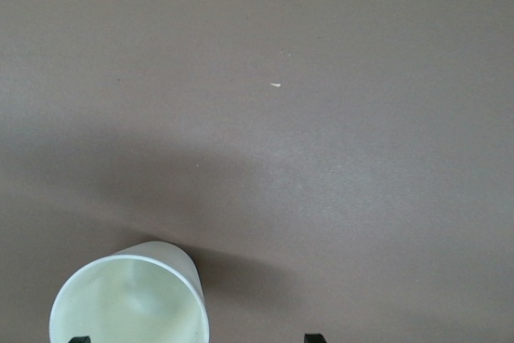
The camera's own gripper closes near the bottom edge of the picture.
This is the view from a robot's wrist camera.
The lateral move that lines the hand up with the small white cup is 47 millimetres left.
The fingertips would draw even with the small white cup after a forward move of 83 millimetres.
